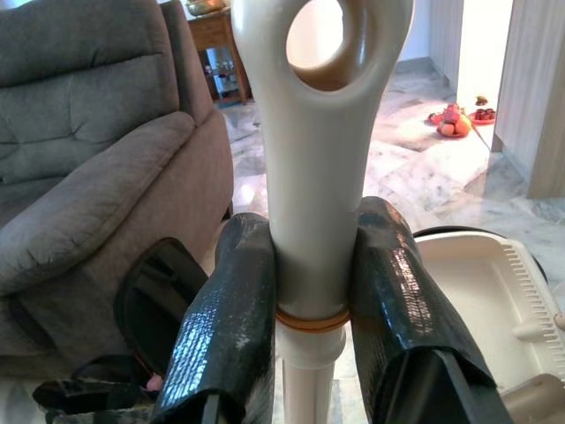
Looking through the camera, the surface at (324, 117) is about 6 centimeters away.
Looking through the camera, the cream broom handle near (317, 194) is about 7 centimeters away.
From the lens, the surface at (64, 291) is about 77 centimeters away.
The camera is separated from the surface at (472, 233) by 47 centimeters.
